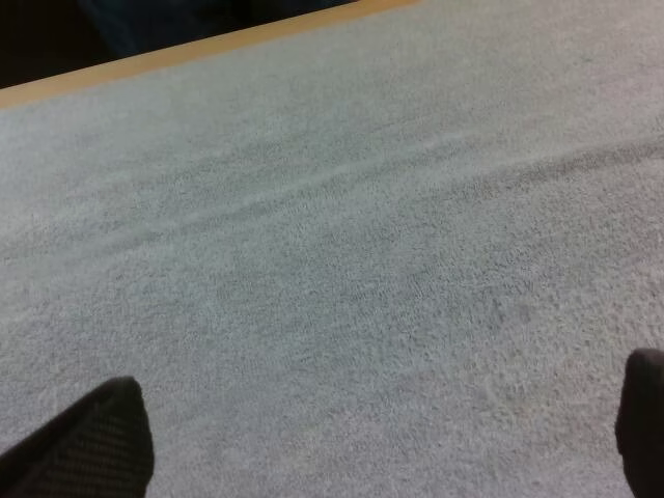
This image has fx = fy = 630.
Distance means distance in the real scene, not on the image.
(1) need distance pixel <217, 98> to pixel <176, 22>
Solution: 12.6 centimeters.
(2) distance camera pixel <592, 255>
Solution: 35.1 centimeters.
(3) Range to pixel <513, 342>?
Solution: 32.0 centimeters.
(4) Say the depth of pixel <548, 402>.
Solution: 29.9 centimeters.
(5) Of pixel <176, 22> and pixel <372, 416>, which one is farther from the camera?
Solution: Pixel <176, 22>.
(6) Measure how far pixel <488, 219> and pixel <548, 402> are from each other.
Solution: 11.7 centimeters.
